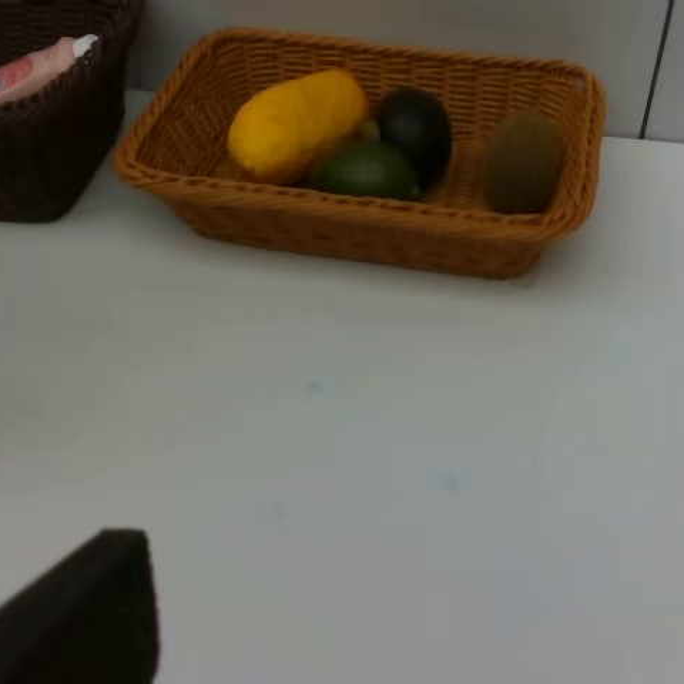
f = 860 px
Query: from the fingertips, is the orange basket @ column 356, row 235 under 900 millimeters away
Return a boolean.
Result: true
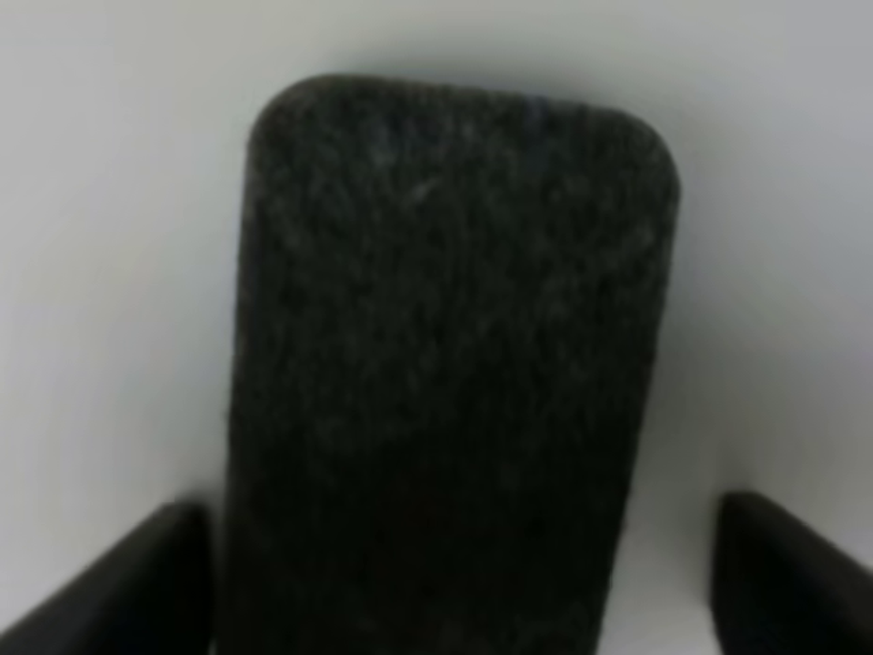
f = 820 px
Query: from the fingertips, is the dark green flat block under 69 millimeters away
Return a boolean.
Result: true
